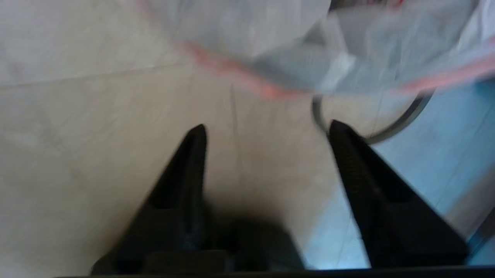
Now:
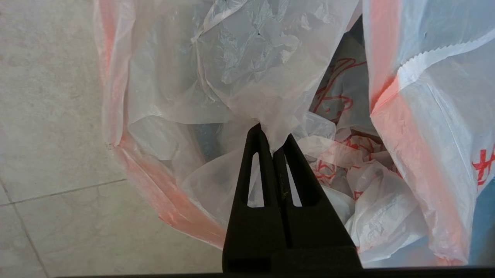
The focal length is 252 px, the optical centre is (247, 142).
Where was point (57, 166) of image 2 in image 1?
[64, 48]
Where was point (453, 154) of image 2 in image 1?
out of view
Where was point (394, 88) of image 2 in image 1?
out of view
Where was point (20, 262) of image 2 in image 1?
[44, 144]
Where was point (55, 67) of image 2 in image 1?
out of view
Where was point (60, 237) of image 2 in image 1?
[77, 124]
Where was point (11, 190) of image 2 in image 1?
[21, 70]
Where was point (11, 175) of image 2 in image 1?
[18, 53]
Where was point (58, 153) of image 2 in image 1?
[64, 33]
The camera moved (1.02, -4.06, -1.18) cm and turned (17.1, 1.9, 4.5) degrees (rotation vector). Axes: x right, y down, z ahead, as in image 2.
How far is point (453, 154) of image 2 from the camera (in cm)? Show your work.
In image 1: out of view, so can't triangulate
Depth by eye ~ 13.6 cm
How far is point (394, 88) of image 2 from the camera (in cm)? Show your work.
In image 1: out of view, so can't triangulate
Depth by eye ~ 12.6 cm
